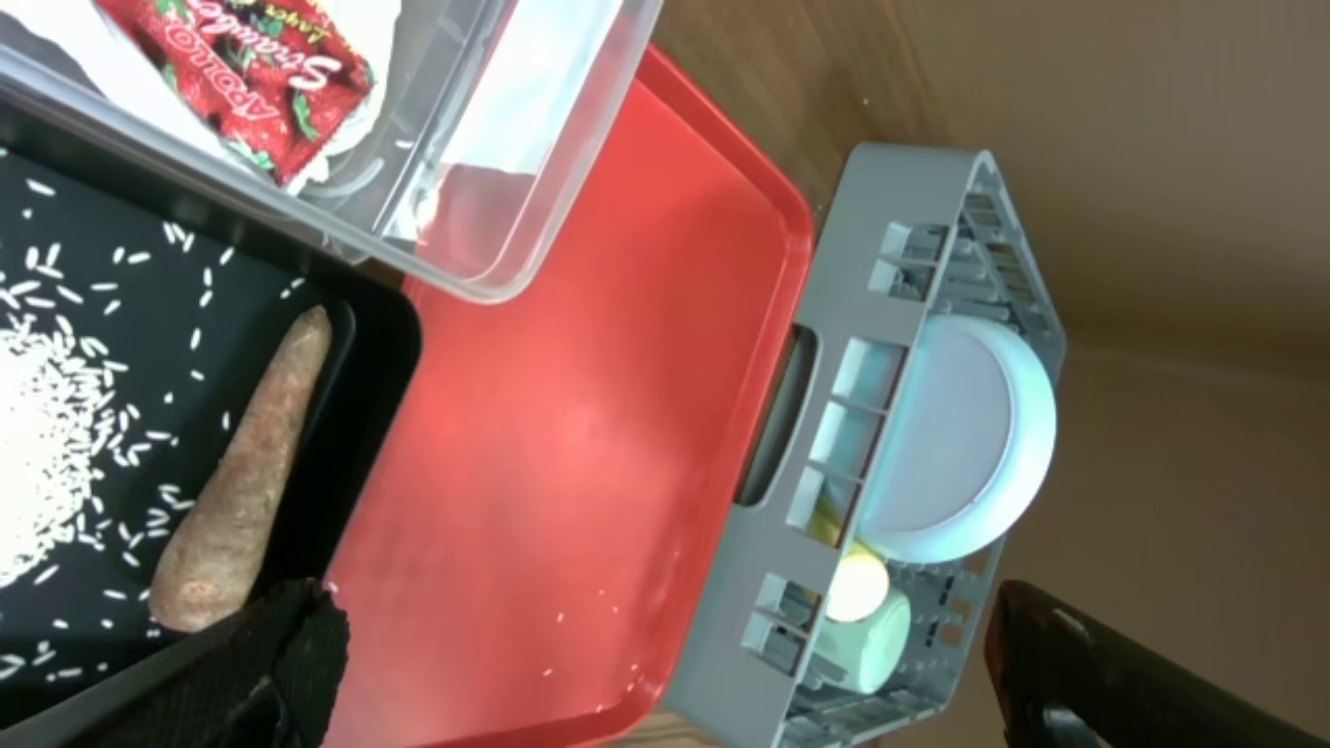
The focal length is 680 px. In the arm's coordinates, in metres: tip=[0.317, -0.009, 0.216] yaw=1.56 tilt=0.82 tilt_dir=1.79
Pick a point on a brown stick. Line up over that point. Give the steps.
Brown stick: pixel (240, 489)
Spot straight below the gripper: (215, 341)
Gap right in the picture ≈ -0.005 m, after correcting for the viewing angle (in raw pixels, the point is right of the landing spot)
Gap up in the picture ≈ -0.051 m
Picture right, in the arm's axes = (cos(yaw), sin(yaw)) = (cos(1.56), sin(1.56)) = (0.011, 1.000)
Picture up, in the arm's axes = (-sin(yaw), cos(yaw)) = (-1.000, 0.011)
Move = gap right × picture right + gap up × picture up = -0.005 × (0.011, 1.000) + (-0.051) × (-1.000, 0.011) = (0.051, -0.006) m
New position = tip + move = (0.317, -0.009) + (0.051, -0.006) = (0.368, -0.015) m
Length of the move = √(0.051² + (-0.006)²) = 0.051 m
Lined up to begin with (within 0.02 m)? 0.051 ≥ 0.02, so no
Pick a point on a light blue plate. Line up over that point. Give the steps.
Light blue plate: pixel (967, 439)
Spot straight below the gripper: (215, 341)
Gap right in the picture ≈ 0.364 m
Gap up in the picture ≈ -0.098 m
Picture right, in the arm's axes = (cos(yaw), sin(yaw)) = (cos(1.56), sin(1.56)) = (0.011, 1.000)
Picture up, in the arm's axes = (-sin(yaw), cos(yaw)) = (-1.000, 0.011)
Move = gap right × picture right + gap up × picture up = 0.364 × (0.011, 1.000) + (-0.098) × (-1.000, 0.011) = (0.102, 0.363) m
New position = tip + move = (0.317, -0.009) + (0.102, 0.363) = (0.419, 0.354) m
Length of the move = √(0.102² + 0.363²) = 0.377 m
Lined up to begin with (within 0.02 m)? 0.377 ≥ 0.02, so no
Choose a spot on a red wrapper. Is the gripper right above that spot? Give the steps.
Red wrapper: pixel (252, 73)
Spot straight below the gripper: (215, 341)
Gap right in the picture ≈ 0.017 m
Gap up in the picture ≈ 0.091 m
Picture right, in the arm's axes = (cos(yaw), sin(yaw)) = (cos(1.56), sin(1.56)) = (0.011, 1.000)
Picture up, in the arm's axes = (-sin(yaw), cos(yaw)) = (-1.000, 0.011)
Move = gap right × picture right + gap up × picture up = 0.017 × (0.011, 1.000) + 0.091 × (-1.000, 0.011) = (-0.091, 0.018) m
New position = tip + move = (0.317, -0.009) + (-0.091, 0.018) = (0.226, 0.009) m
Length of the move = √((-0.091)² + 0.018²) = 0.093 m
Lined up (within 0.02 m)? 0.093 ≥ 0.02, so no
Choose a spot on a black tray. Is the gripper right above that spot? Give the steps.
Black tray: pixel (356, 343)
Spot straight below the gripper: (215, 341)
Gap right in the picture ≈ 0.049 m
Gap up in the picture ≈ -0.008 m
Picture right, in the arm's axes = (cos(yaw), sin(yaw)) = (cos(1.56), sin(1.56)) = (0.011, 1.000)
Picture up, in the arm's axes = (-sin(yaw), cos(yaw)) = (-1.000, 0.011)
Move = gap right × picture right + gap up × picture up = 0.049 × (0.011, 1.000) + (-0.008) × (-1.000, 0.011) = (0.009, 0.049) m
New position = tip + move = (0.317, -0.009) + (0.009, 0.049) = (0.326, 0.040) m
Length of the move = √(0.009² + 0.049²) = 0.050 m
Lined up (within 0.02 m)? 0.050 ≥ 0.02, so no
